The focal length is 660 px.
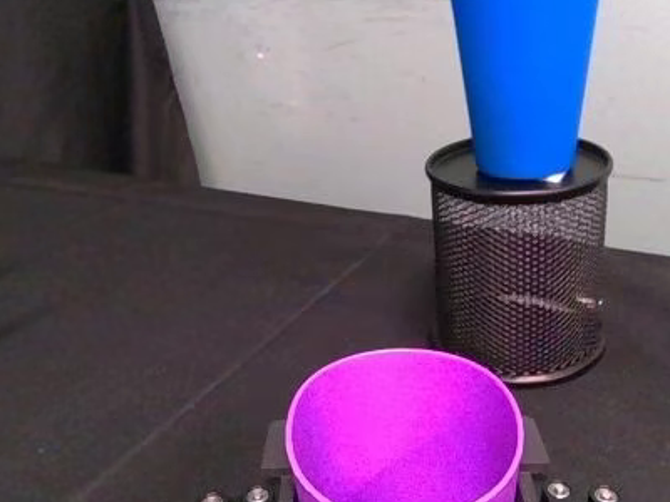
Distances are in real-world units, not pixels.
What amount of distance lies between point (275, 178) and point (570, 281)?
70.8 cm

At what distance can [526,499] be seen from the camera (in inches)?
5.49

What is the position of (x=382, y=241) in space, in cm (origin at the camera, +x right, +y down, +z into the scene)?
(3.4, -0.7, 46.7)

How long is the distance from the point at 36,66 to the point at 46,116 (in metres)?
0.06

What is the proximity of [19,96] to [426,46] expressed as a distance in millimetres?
502

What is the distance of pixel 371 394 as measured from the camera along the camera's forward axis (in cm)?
16.2

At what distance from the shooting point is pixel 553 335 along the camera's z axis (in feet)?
0.97

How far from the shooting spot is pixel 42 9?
816 mm

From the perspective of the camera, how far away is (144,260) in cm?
48.4

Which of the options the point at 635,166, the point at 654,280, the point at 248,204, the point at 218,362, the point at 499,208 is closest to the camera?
the point at 499,208

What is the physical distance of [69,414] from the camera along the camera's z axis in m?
0.33

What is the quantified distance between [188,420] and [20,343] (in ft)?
0.47

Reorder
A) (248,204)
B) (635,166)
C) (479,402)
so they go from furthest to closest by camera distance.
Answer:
1. (635,166)
2. (248,204)
3. (479,402)

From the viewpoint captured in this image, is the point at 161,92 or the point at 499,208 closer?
the point at 499,208

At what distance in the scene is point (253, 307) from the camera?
1.325 ft

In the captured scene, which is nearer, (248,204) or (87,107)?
(248,204)

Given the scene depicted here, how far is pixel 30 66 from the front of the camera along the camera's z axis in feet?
2.69

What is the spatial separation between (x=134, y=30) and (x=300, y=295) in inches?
25.95

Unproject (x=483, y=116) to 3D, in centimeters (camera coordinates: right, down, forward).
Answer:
(6.4, -5.8, 28.0)

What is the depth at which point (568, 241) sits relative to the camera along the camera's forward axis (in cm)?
27.7

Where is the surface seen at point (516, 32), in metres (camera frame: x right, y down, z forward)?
(0.071, -0.085, 0.252)

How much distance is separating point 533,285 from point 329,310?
139mm

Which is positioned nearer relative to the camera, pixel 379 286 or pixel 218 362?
pixel 218 362
